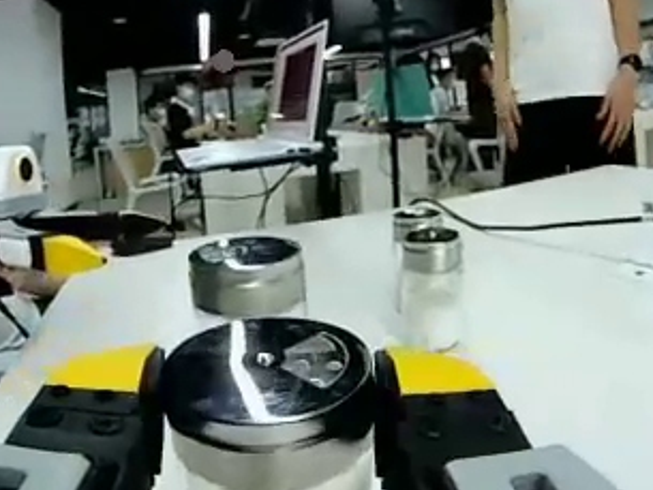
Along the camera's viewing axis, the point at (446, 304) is 33.0 centimetres out.
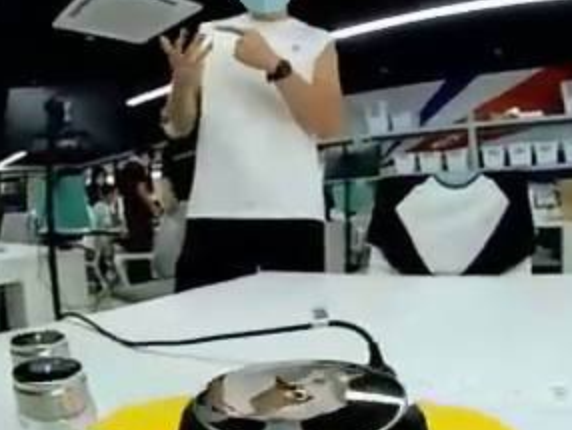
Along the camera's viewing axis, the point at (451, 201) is 111.4 centimetres out.
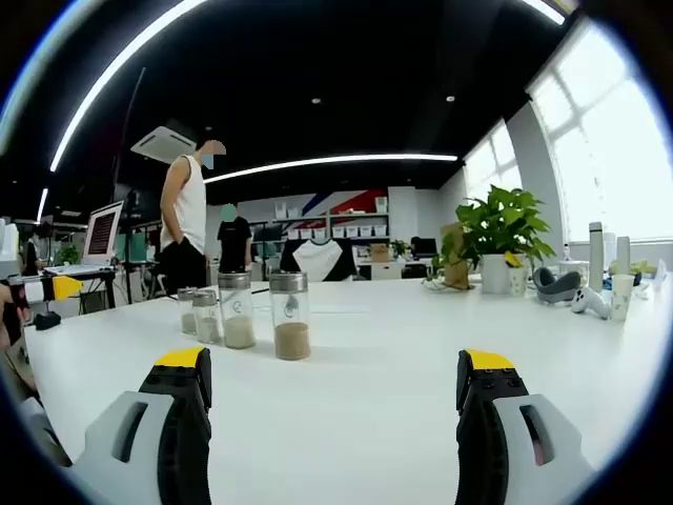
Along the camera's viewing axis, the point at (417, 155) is 349.7 centimetres out.
